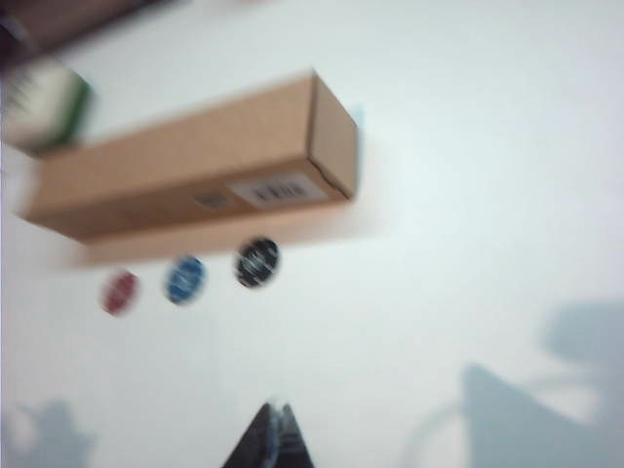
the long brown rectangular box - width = 0.085 meters.
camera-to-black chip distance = 0.321 meters.
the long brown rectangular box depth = 0.296 meters.
